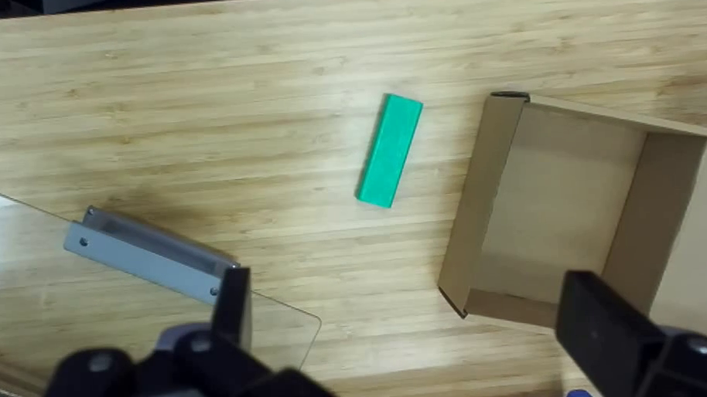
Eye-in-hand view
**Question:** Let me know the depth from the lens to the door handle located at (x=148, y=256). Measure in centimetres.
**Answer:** The depth is 42.0 centimetres.

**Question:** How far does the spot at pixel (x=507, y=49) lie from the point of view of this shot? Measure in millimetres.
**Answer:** Close to 488 millimetres.

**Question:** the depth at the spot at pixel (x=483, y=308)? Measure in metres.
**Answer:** It's roughly 0.472 metres from the lens.

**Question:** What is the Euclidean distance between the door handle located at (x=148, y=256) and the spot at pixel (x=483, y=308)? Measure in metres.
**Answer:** Just about 0.271 metres.

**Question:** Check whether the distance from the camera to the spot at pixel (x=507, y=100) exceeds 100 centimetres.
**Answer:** no

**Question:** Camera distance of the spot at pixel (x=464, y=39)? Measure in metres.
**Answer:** The spot at pixel (x=464, y=39) sits about 0.481 metres away.

